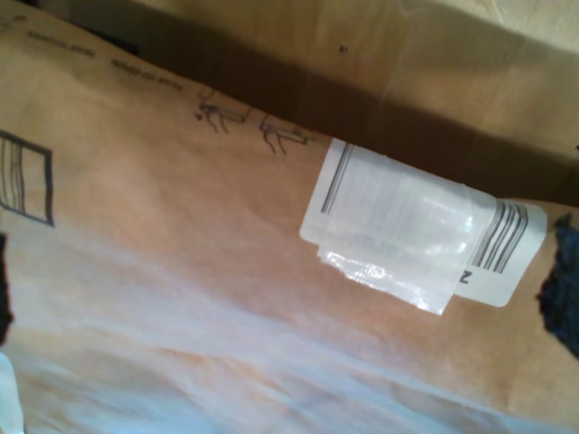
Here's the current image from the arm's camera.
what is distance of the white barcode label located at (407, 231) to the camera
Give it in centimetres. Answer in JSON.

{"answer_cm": 20.0}

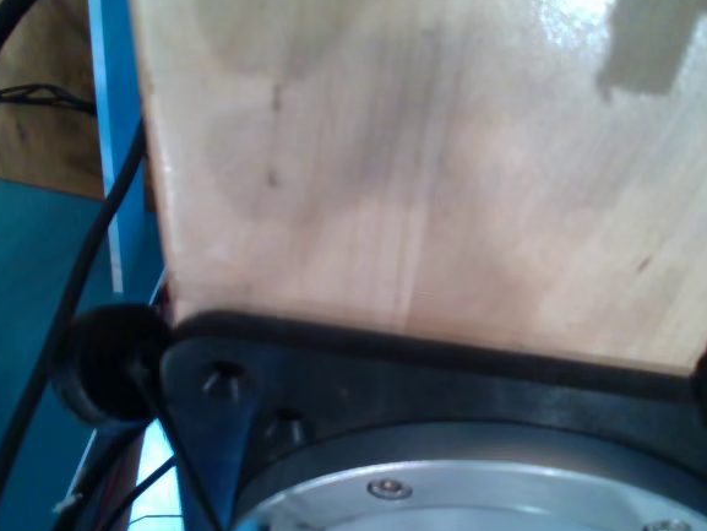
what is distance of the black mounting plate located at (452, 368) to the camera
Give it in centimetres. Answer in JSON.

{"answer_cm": 13.0}

